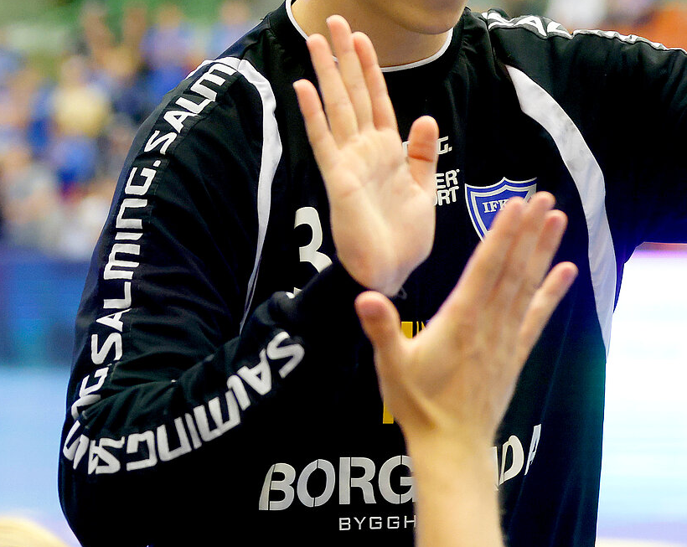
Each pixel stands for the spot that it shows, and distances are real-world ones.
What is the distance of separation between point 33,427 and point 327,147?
388 inches

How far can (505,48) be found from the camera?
8.09 feet

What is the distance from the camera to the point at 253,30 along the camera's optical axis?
252cm

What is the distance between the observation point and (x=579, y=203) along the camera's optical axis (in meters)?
2.41

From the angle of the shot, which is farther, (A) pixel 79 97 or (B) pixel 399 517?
(A) pixel 79 97

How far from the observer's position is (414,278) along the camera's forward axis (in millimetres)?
2314

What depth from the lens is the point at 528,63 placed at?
2.45 meters

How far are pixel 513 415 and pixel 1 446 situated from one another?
28.5 feet

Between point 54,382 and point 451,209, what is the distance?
1184 cm

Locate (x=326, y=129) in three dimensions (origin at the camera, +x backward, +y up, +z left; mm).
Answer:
(-1934, 160, 19)

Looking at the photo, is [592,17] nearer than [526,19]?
No

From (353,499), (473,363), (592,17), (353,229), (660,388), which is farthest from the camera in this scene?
(592,17)

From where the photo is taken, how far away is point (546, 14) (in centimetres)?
1893

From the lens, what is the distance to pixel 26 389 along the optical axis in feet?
44.7

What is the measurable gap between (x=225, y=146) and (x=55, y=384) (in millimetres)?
11645

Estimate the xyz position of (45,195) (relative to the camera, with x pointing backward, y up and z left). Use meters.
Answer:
(-17.02, 0.76, 2.87)

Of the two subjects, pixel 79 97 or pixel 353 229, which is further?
pixel 79 97

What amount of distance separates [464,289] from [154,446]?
0.56m

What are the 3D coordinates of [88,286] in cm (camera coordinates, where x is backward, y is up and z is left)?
(-218, -1, 31)

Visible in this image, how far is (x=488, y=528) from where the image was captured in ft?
5.02

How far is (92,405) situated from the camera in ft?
6.78

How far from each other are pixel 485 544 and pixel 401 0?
981 millimetres

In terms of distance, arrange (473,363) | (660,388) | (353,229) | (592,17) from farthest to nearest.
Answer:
(592,17) > (660,388) > (353,229) > (473,363)
